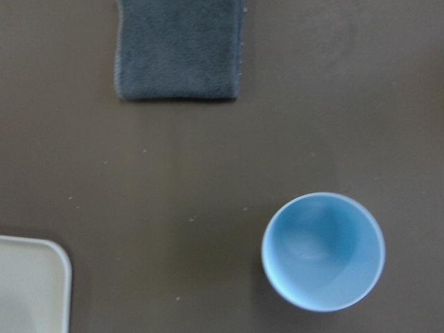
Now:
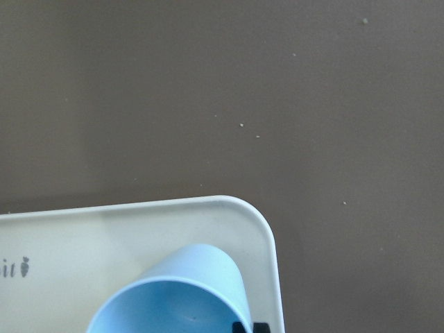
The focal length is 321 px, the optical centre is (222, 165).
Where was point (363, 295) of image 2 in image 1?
[123, 321]
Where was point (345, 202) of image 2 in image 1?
[121, 258]
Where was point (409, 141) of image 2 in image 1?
[160, 226]
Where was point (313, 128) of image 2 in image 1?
[109, 208]
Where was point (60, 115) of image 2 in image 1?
out of view
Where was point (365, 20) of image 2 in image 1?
[145, 150]
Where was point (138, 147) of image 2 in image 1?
[11, 199]
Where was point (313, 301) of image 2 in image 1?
[95, 320]
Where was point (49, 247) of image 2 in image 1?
out of view
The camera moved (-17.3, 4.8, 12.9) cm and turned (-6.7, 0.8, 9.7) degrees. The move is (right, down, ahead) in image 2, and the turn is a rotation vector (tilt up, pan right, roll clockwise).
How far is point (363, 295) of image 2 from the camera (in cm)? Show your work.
Same point in image 1: (123, 321)
Lens distortion: small
Without the rotation = (123, 321) rotated by (6.7, -0.8, -9.7) degrees = (147, 291)
Shift in x = 147 − 363 = -216 px
Pixels from centre = 147 − 222 = -75 px
Depth = (focal length × move right − pixels from centre × move ahead) / shift = (321 × (-17.3) − (-75) × 12.9) / (-216) = (-5553.3 − (-967.5)) / (-216) = -4585.8 / (-216) = 21.2 cm
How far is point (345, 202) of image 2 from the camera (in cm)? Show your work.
Same point in image 1: (121, 258)
Lens distortion: small
Without the rotation = (121, 258) rotated by (6.7, -0.8, -9.7) degrees = (133, 234)
Shift in x = 133 − 345 = -212 px
Pixels from centre = 133 − 222 = -89 px
Depth = (focal length × move right − pixels from centre × move ahead) / shift = (321 × (-17.3) − (-89) × 12.9) / (-212) = (-5553.3 − (-1148.1)) / (-212) = -4405.2 / (-212) = 20.8 cm
